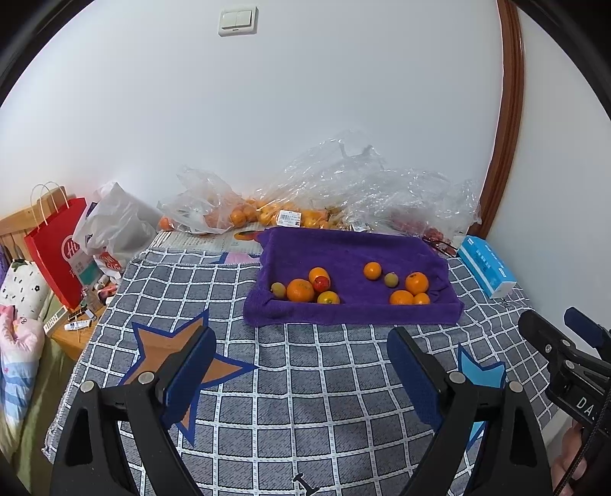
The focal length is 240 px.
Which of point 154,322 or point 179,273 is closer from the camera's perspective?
point 154,322

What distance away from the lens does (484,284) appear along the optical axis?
402 millimetres

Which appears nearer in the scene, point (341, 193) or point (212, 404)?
point (212, 404)

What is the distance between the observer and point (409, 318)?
0.34 meters

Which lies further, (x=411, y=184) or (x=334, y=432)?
(x=411, y=184)

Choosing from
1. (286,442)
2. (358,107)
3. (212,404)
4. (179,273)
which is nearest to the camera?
(286,442)

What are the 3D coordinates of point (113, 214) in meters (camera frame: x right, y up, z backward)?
(-0.453, 0.123, -0.422)

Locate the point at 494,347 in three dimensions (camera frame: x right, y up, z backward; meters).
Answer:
(0.340, -0.146, -0.293)

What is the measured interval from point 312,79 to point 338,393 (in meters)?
0.61

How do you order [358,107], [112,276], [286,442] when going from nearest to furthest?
[286,442] → [358,107] → [112,276]

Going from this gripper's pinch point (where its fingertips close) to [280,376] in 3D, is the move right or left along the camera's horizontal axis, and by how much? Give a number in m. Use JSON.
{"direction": "left", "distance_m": 0.026}

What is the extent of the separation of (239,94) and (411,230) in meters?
0.52

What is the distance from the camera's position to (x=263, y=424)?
20.9 centimetres

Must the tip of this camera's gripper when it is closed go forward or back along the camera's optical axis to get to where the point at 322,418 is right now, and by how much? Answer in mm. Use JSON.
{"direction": "forward", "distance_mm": 89}

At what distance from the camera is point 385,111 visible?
0.47 meters

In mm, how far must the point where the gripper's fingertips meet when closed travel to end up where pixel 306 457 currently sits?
173

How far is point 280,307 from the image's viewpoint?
311 mm

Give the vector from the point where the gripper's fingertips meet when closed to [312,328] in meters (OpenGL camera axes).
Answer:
(0.016, -0.056, -0.198)

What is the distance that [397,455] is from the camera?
182 mm

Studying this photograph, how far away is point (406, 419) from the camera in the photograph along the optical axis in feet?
0.70

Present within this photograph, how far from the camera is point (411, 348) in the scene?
89 millimetres

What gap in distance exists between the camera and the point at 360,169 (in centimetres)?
51.9

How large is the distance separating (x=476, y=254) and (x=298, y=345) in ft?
1.46

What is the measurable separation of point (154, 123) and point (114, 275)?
42.9 centimetres

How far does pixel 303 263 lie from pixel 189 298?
8.37 inches

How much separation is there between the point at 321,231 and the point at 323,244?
0.03 m

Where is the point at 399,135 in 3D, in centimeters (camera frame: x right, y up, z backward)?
(25.1, 33.7, -50.4)
